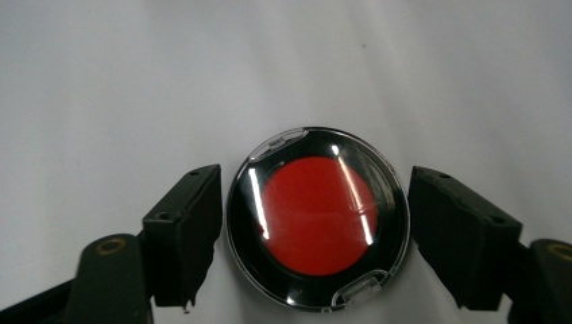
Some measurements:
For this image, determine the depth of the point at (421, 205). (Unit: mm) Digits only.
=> 85
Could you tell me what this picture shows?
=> A round black case with a clear lid and a red centre sits on a pale surface between two black gripper fingers.
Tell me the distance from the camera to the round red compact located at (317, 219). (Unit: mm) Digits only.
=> 84
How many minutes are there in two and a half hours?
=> There are 150 minutes in two and a half hours.
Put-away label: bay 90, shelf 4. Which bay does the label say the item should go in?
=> Bay 90.
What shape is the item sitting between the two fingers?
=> It is round, like a disc.
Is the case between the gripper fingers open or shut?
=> It is shut.
